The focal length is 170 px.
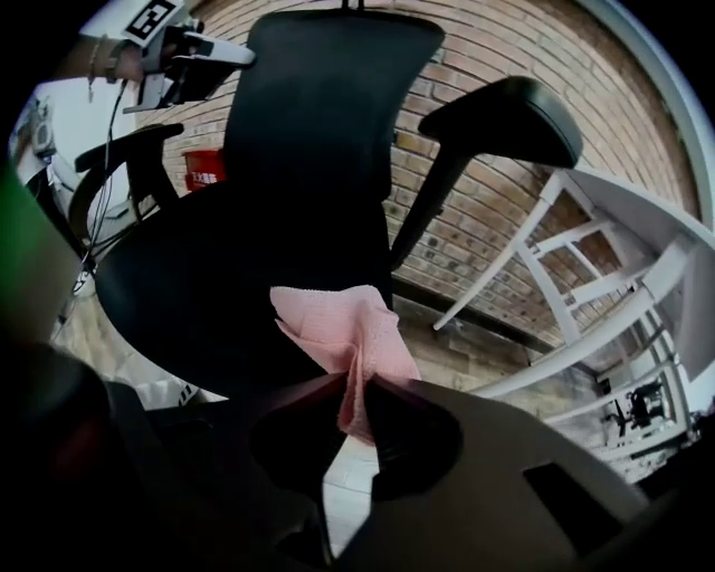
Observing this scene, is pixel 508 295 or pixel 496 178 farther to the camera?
pixel 508 295

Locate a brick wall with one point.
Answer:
(524, 208)

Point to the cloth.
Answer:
(334,317)

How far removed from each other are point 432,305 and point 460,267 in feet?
0.82

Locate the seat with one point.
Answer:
(200, 279)

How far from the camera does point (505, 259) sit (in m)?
0.43

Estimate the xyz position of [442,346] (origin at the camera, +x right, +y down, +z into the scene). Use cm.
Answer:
(38.0, 29.5, 71.3)

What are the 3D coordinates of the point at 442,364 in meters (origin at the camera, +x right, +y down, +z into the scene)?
(0.362, 0.360, 0.663)

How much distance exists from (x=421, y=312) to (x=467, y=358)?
0.32 m

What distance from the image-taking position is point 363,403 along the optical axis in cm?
9.7

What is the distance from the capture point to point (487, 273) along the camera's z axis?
0.49m

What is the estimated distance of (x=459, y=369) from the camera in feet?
2.17

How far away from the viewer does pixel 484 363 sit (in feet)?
2.26

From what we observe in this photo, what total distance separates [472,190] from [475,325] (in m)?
0.70

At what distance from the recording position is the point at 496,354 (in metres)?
0.73

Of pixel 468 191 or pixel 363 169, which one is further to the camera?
pixel 468 191

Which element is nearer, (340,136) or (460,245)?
(340,136)

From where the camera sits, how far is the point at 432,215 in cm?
23.6

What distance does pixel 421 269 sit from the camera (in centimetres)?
75.0

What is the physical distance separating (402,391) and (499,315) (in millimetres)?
987
